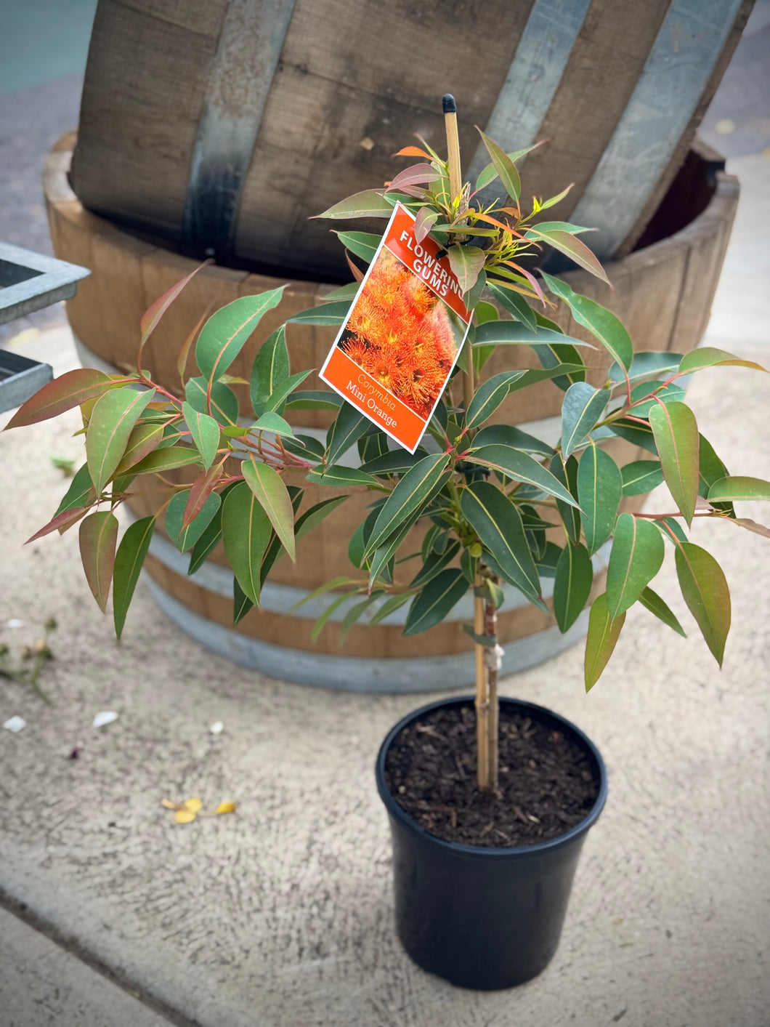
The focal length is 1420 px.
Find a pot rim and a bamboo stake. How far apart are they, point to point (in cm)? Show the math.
Pot rim: at (492, 850), depth ≈ 139.0 cm
Bamboo stake: at (481, 698), depth ≈ 143.5 cm
Gap across the image ≈ 14.2 cm
Depth gap = 143.5 - 139.0 = 4.5 cm
Distance = √(gap across the image² + depth gap²) = √(14.2² + 4.5²) = 14.9 cm
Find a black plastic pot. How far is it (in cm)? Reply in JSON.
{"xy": [482, 884], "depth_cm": 142.8}
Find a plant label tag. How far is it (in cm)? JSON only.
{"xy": [400, 335], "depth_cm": 114.2}
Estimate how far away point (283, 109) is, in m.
1.530
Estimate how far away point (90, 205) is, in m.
1.688
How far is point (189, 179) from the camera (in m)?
1.617
